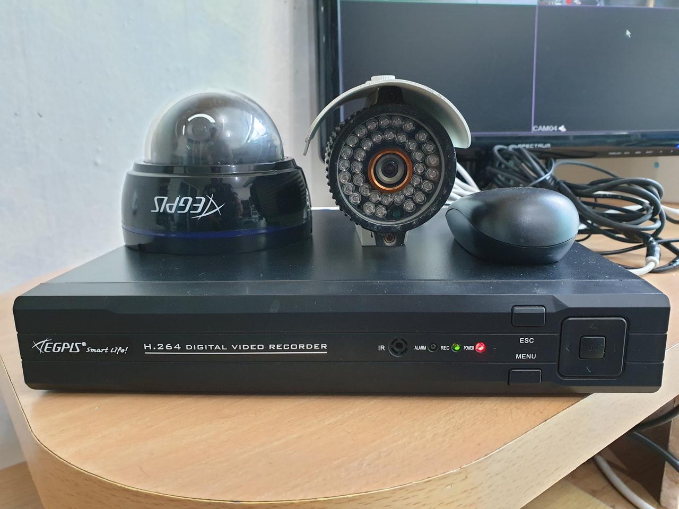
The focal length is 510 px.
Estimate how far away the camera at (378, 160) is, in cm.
28.1
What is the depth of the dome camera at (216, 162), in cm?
29.0
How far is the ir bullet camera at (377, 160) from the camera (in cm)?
28.1
